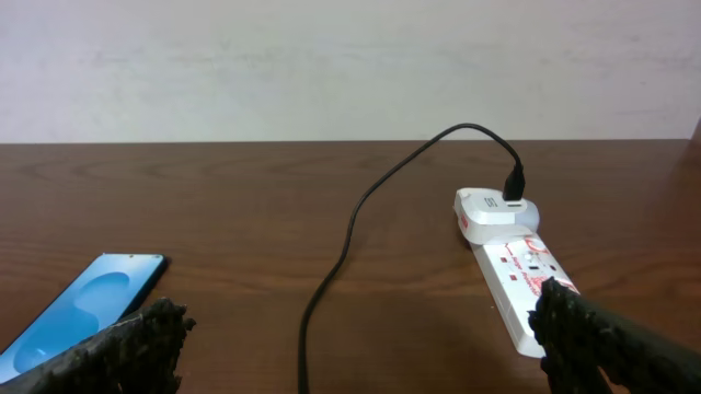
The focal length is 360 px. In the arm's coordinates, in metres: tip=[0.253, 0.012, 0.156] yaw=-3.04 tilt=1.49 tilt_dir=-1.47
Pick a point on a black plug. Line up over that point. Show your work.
Black plug: pixel (513, 181)
Spot straight below the gripper: below the image
Offset right in the image ≈ 0.152 m
Offset up in the image ≈ 0.230 m
Image right, in the arm's axes = (cos(yaw), sin(yaw)) = (cos(-3.04), sin(-3.04)) = (-0.995, -0.101)
Image up, in the arm's axes = (-sin(yaw), cos(yaw)) = (0.101, -0.995)
Move = offset right × image right + offset up × image up = 0.152 × (-0.995, -0.101) + 0.230 × (0.101, -0.995) = (-0.128, -0.244) m
New position = tip + move = (0.253, 0.012) + (-0.128, -0.244) = (0.125, -0.232) m
Length of the move = √((-0.128)² + (-0.244)²) = 0.276 m
Lined up already (within 0.02 m)? 0.276 ≥ 0.02, so no
